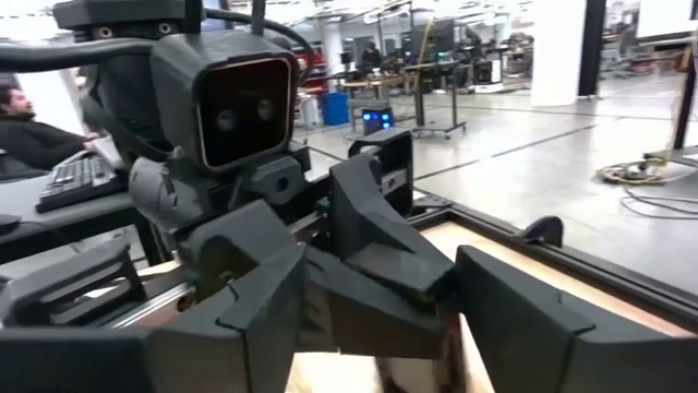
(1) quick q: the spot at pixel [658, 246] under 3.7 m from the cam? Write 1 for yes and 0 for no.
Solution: 1
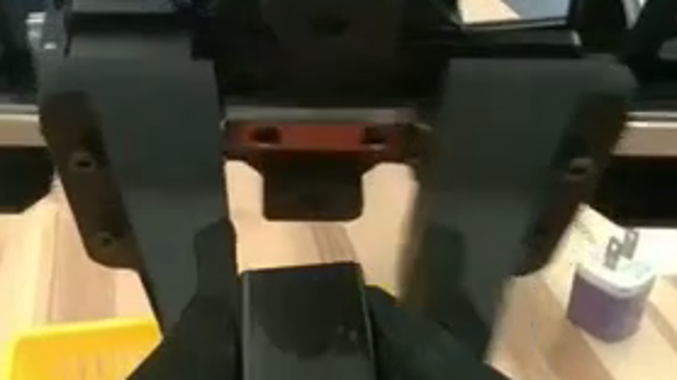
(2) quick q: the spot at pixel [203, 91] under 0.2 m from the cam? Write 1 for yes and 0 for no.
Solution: 1
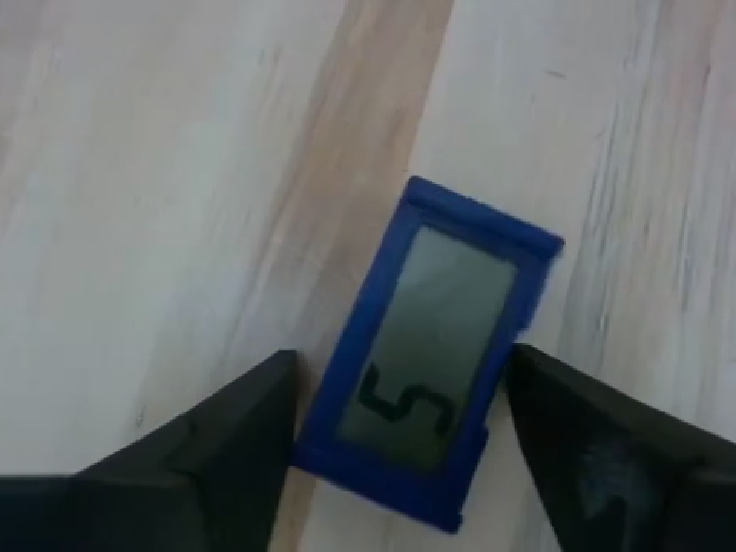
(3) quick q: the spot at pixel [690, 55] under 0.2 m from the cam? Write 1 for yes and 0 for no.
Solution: 1
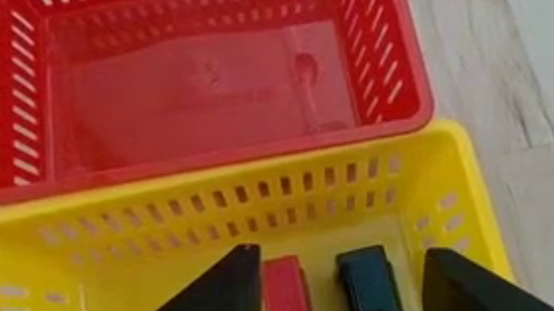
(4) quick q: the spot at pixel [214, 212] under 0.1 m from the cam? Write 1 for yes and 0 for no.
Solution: 0
